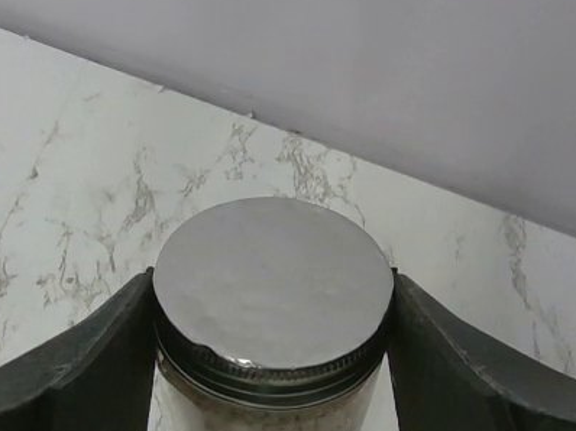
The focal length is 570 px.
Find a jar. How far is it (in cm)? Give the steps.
Position in the image: (274, 288)
Edge pixels: (158, 377), (374, 377)
Apparent span = 374 − 158 = 216 px
Actual span ≈ 5.1 cm
Depth = focal length × actual span / apparent span = 570 × 5.1 / 216 = 13.5 cm
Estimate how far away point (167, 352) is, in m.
0.126
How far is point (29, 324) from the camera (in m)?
0.324
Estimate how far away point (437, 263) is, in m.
0.388
